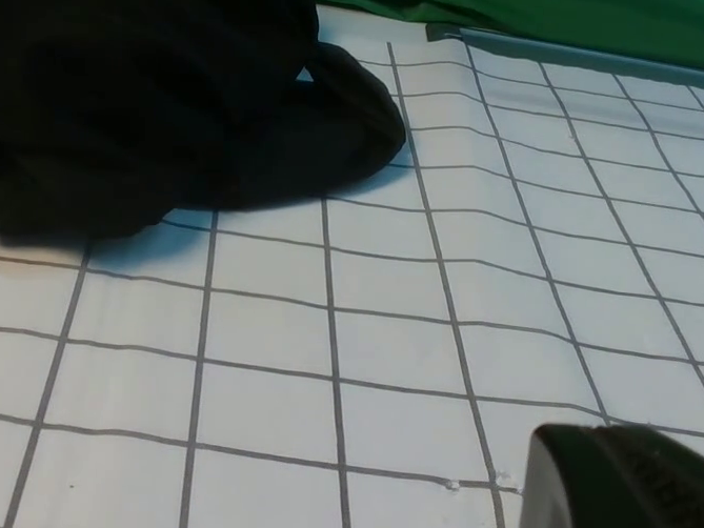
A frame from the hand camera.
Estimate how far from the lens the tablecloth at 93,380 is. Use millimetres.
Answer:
313 millimetres
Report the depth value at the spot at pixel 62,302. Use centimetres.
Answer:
34.0 centimetres
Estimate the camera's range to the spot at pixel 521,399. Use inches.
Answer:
14.1 inches
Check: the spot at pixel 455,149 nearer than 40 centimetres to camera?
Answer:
no
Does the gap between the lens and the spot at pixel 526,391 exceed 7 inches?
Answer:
yes
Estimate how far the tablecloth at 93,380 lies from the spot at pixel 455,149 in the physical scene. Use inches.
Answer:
10.0 inches
